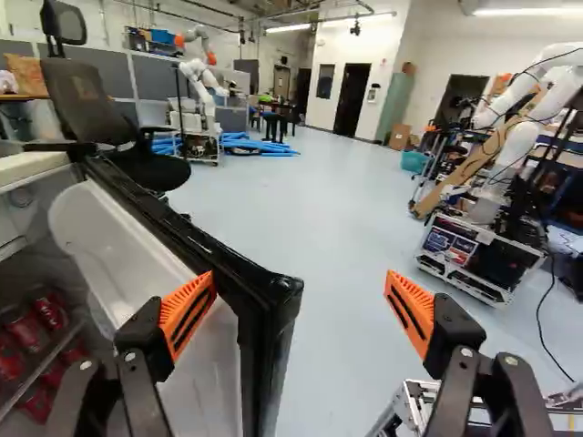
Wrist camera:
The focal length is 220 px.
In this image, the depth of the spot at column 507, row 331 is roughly 118 centimetres.
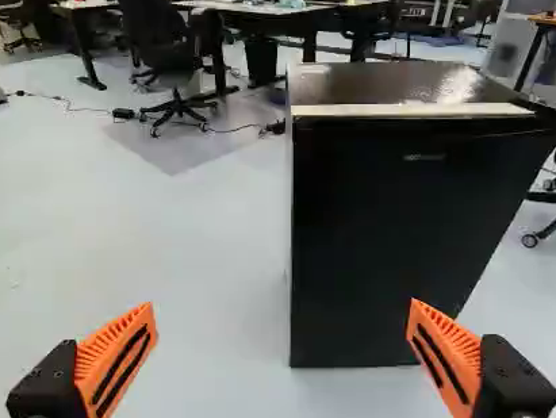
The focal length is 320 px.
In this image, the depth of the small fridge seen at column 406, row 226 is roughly 67 centimetres.
